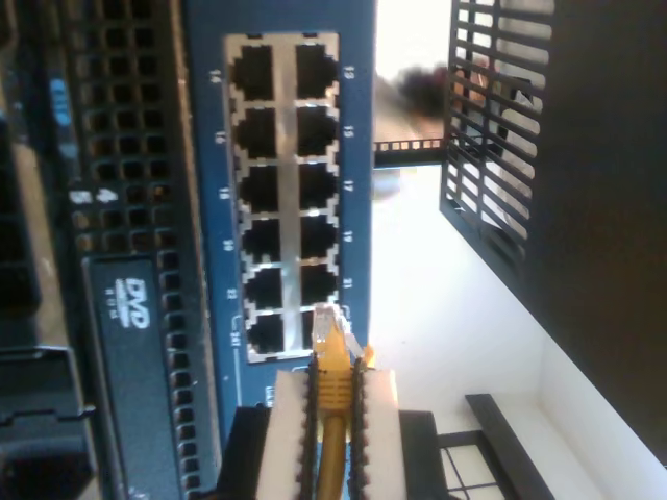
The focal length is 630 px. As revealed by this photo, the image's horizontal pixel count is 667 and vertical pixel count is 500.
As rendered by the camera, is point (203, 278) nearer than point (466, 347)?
Yes

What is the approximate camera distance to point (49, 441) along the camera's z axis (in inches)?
6.56

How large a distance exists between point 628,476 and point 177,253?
155.43 inches

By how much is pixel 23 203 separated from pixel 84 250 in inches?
0.67

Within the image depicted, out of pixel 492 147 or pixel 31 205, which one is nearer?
pixel 31 205

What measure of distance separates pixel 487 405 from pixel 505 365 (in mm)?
717

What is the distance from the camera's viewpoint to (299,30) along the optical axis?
0.148m

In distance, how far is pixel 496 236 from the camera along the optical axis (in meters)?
0.492

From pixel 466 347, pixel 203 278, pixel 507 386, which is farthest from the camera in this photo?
pixel 507 386

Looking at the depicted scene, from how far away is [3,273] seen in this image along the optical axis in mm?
144

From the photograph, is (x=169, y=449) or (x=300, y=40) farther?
(x=169, y=449)

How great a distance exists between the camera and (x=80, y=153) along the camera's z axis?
0.455ft

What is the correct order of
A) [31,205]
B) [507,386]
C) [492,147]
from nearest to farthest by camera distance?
1. [31,205]
2. [492,147]
3. [507,386]

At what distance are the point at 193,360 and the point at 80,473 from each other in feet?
0.145

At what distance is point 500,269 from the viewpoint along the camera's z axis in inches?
19.21

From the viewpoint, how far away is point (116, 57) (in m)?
0.134

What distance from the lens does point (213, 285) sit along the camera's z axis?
0.554ft

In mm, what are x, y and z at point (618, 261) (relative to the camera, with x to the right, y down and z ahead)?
(144, 7, 332)

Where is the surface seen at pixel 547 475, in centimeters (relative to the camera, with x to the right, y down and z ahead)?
(134.1, 148.3, 415.9)

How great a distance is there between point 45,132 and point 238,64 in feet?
0.146

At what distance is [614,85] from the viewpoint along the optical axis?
32.4cm

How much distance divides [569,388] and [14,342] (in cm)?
434.4

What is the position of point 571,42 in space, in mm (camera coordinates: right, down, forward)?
(131, -117, 363)
